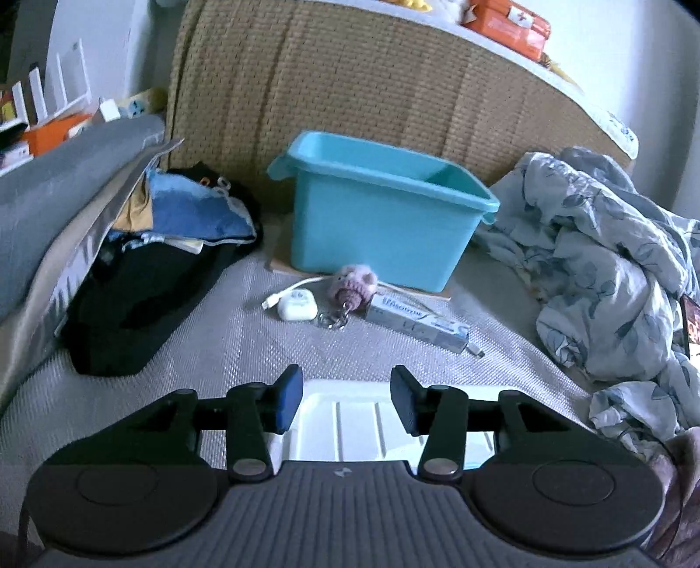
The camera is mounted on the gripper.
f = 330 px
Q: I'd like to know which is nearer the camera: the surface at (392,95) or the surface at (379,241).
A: Measured from the camera, the closer of the surface at (392,95) and the surface at (379,241) is the surface at (379,241).
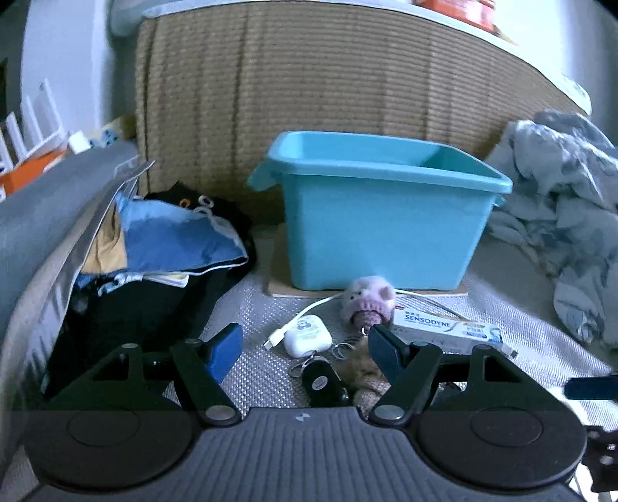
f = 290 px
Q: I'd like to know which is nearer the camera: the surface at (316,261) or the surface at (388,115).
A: Measured from the camera, the closer of the surface at (316,261) and the surface at (388,115) is the surface at (316,261).
